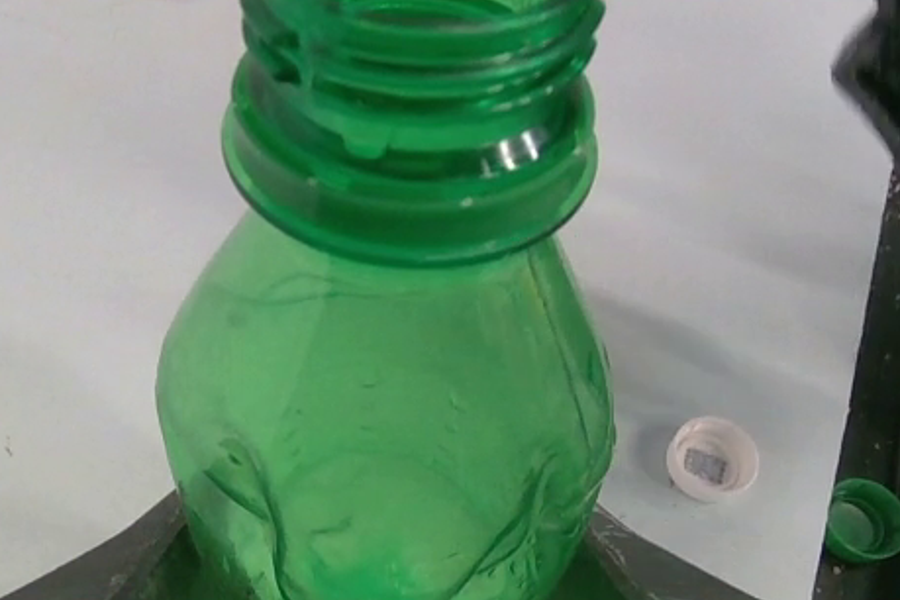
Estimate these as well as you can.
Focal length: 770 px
Input: How far does the hand need to go straight ahead to be even with the green cap @ (x=867, y=520)?
Output: About 6.3cm.
Input: Side offset from my fingertips to the green cap @ (x=867, y=520)?
Output: Right 17.8cm.
Input: Should the hand be moved left or right to match up with the white cap @ (x=710, y=457)?
Output: Right.
Input: What's the distance between the gripper's fingertips and the green bottle?
Output: About 7.1cm.
